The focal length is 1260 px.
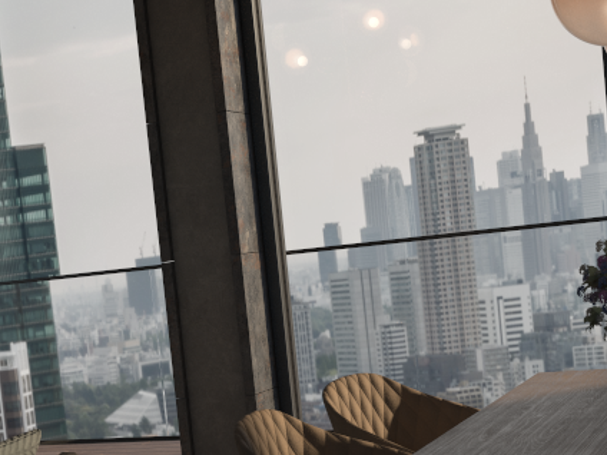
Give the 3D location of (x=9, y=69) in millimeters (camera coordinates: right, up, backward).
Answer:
(-1419, 766, -6091)

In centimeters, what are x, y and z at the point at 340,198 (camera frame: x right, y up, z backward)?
(15, 12, -552)

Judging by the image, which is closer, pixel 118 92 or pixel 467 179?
pixel 467 179

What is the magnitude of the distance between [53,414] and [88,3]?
196 cm

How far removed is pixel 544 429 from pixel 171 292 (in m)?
3.04

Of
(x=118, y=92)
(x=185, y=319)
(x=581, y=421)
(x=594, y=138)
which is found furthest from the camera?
(x=118, y=92)

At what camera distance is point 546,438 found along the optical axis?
8.29 feet

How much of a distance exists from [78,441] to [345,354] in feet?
4.74

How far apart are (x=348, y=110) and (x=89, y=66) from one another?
1.29 m

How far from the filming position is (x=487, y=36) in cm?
529

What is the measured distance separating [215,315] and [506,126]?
1.42 m

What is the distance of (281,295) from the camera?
220 inches

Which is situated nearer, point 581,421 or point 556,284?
point 581,421

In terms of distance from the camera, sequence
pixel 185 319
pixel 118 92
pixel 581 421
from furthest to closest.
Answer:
pixel 118 92 > pixel 185 319 > pixel 581 421

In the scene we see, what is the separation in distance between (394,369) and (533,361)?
1.91ft

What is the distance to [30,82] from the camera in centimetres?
605

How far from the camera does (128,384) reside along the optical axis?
19.3ft

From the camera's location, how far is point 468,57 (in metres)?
5.31

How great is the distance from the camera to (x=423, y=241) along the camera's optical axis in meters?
5.39

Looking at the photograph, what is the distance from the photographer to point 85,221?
19.6 ft

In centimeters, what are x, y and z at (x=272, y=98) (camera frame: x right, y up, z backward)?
(-14, 56, -562)

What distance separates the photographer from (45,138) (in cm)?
603

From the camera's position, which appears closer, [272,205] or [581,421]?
[581,421]
